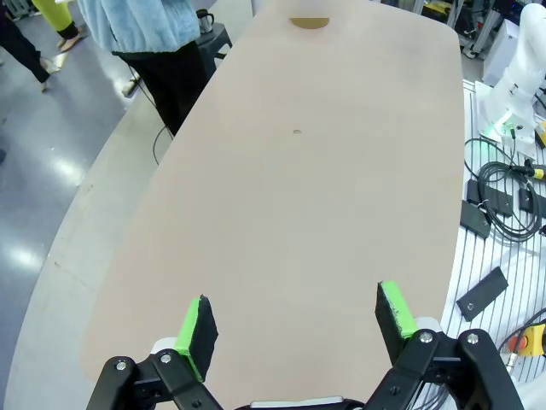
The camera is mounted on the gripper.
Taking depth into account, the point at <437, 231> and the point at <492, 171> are 14.9in apart.
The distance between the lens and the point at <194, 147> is 23.7in.
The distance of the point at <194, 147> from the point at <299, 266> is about 12.4in.
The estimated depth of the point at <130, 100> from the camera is 72.7in.
